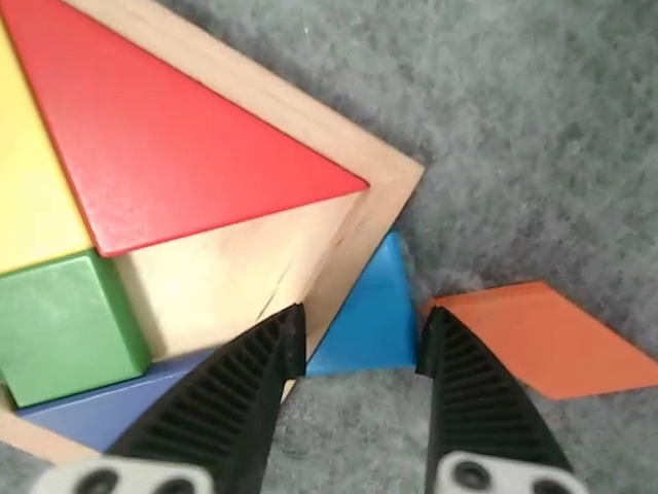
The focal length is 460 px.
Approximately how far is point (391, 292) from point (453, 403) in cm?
3.7

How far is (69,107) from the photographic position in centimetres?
10.8

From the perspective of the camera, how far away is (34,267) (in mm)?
116

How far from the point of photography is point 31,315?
119 mm

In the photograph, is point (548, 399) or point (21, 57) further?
point (548, 399)

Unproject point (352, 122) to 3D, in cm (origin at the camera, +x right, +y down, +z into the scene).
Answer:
(0.3, -3.0, 11.2)

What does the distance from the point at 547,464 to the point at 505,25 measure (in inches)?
3.88

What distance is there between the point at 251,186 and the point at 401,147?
0.132 ft

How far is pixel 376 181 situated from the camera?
0.376 ft

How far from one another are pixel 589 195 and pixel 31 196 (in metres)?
0.14

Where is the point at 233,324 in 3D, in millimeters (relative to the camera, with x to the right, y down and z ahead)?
(-29, 21, 129)

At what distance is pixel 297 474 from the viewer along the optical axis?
14.2cm

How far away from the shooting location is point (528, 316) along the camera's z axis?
0.405 feet

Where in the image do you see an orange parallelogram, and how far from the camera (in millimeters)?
[540,333], 125 millimeters

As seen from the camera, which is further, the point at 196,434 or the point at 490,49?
the point at 490,49

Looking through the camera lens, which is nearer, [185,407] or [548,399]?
[185,407]

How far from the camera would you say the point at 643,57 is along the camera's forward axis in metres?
0.12

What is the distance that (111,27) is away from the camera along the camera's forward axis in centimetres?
10.5

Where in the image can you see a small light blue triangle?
(372,320)
